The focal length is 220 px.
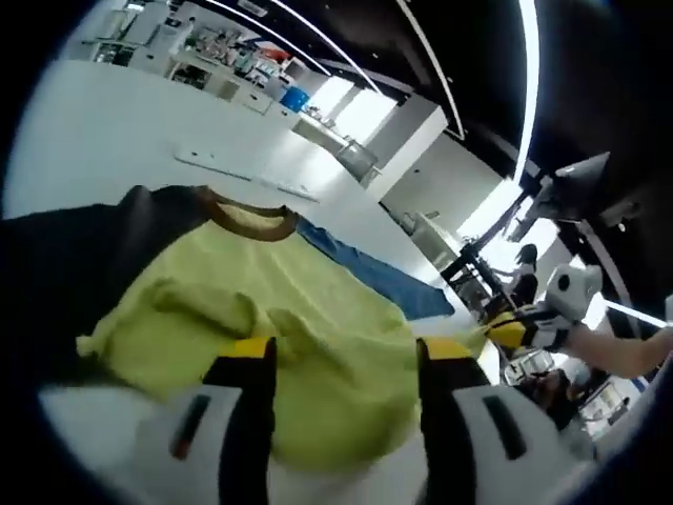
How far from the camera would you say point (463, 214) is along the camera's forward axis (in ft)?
14.61

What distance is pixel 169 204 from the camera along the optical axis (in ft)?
0.52

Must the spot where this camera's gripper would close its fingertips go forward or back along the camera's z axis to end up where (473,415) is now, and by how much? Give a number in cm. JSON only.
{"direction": "back", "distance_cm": 8.0}

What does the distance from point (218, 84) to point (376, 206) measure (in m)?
4.46

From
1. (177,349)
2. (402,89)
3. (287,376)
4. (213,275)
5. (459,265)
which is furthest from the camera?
(402,89)

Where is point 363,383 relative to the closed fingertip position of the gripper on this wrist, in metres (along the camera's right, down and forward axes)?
(0.018, 0.065, 0.035)

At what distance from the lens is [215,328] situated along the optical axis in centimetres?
12.2

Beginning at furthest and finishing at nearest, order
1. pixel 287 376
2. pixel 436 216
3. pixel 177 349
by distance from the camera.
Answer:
pixel 436 216 > pixel 287 376 > pixel 177 349

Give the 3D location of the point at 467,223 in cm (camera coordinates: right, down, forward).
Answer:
(273.4, -49.3, 440.1)

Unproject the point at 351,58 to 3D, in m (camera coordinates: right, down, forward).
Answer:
(0.168, -4.797, 4.161)

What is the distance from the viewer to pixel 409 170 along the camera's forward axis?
5.17 meters

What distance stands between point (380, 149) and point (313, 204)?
14.289ft

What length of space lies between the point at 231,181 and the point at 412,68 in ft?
14.85

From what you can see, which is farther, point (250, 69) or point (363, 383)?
point (250, 69)

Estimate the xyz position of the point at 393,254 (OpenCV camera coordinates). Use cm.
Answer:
(11.5, 2.0, 51.7)

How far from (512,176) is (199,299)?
18.228ft

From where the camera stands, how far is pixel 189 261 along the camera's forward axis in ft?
0.48

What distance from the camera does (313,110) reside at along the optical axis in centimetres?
502.8

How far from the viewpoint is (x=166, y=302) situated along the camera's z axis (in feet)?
0.34

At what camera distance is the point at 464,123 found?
3.85 metres

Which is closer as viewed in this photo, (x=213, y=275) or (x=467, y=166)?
(x=213, y=275)

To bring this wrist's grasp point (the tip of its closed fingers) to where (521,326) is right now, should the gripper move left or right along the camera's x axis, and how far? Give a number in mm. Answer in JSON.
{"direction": "right", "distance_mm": 214}

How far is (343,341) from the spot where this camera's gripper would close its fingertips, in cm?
6.4

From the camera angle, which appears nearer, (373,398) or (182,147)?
(373,398)

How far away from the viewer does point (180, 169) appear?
21.1 centimetres

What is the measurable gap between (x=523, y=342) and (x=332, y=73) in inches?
315.94

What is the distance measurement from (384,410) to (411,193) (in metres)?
5.38
